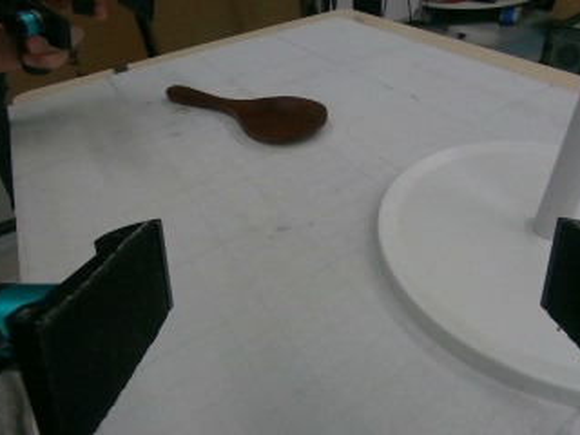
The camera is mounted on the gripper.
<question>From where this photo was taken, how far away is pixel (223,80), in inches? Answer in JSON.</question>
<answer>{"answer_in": 19.4}</answer>
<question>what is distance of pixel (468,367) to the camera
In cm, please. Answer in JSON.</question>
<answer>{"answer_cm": 18.5}</answer>
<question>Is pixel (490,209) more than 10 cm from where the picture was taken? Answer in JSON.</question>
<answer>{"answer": true}</answer>
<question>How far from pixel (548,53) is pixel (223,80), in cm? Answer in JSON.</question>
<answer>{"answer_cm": 148.4}</answer>
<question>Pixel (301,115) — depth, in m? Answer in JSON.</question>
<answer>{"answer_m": 0.380}</answer>
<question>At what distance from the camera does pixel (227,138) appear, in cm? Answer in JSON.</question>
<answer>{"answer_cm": 38.2}</answer>
